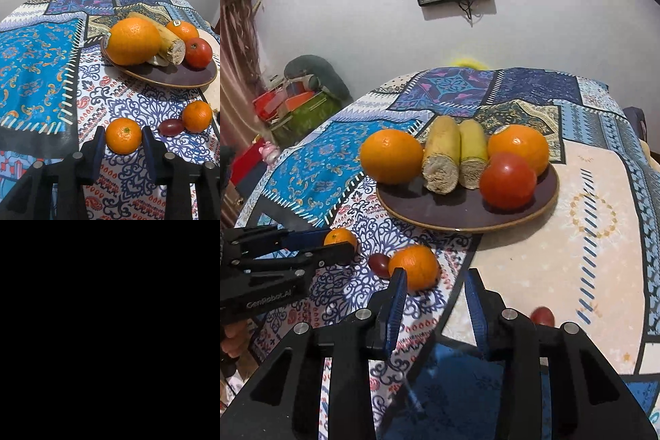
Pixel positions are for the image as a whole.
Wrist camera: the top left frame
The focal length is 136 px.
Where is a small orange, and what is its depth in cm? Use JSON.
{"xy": [124, 135], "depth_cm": 10.9}
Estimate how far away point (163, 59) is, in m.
0.172
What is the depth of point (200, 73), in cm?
18.1
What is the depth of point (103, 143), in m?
0.107
